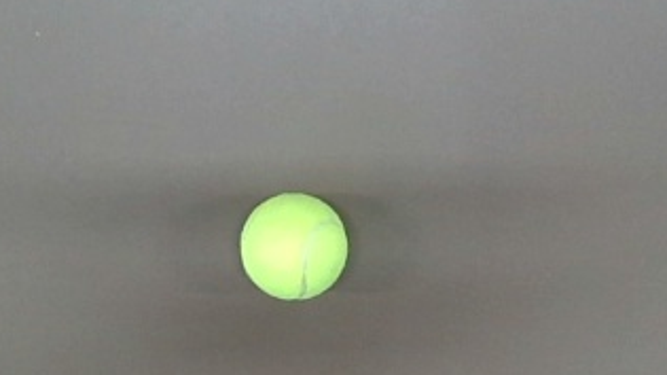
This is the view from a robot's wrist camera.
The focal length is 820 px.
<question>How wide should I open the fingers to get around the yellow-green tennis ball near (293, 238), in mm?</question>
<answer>60</answer>
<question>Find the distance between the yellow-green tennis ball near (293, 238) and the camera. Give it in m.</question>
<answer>0.460</answer>
